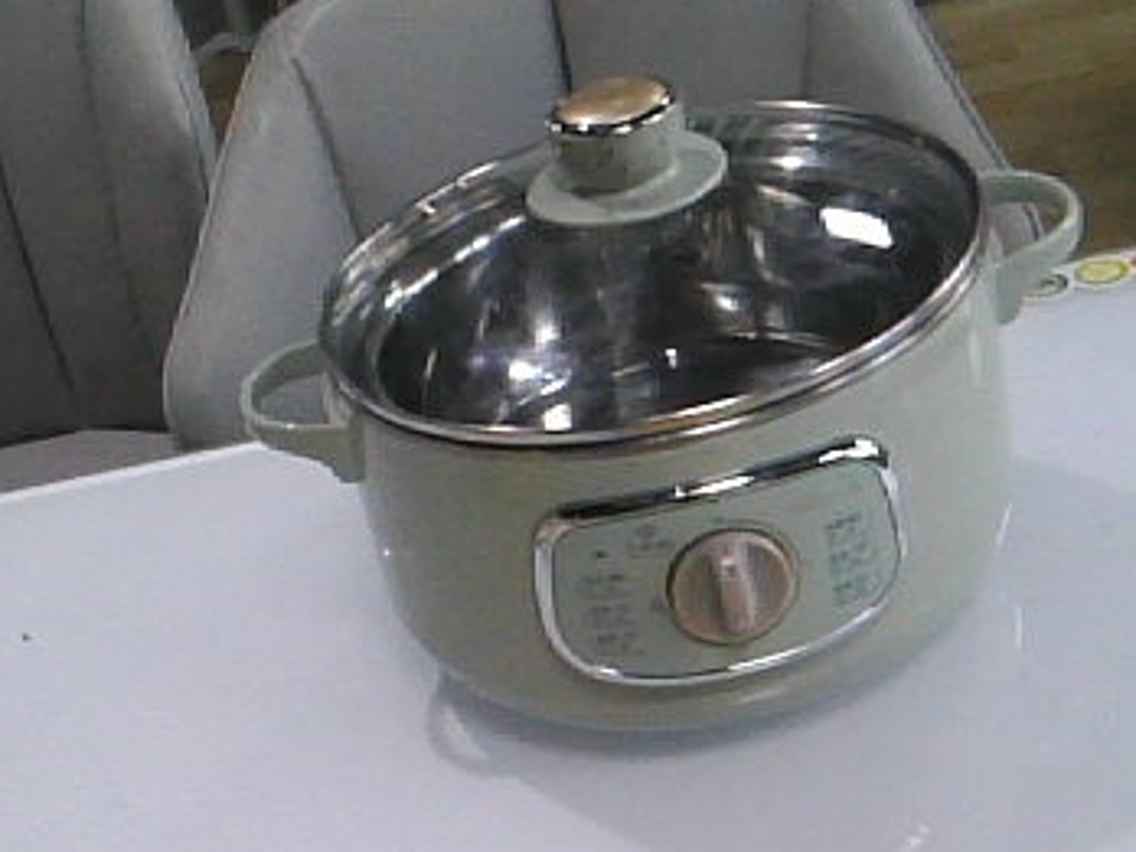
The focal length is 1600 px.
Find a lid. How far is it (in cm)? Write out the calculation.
Pixel: (700, 220)
Edge pixels: (337, 274), (976, 242)
Size in the image = √((976 - 337)² + (274 - 242)²) = 640 px
Actual size ≈ 23.5 cm
Distance from the camera = focal length · actual size / size in the image = 1600 · 23.5 / 640 = 58.8 cm
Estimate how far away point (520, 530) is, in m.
0.520
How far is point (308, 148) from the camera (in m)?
0.921
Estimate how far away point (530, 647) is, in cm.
55.1
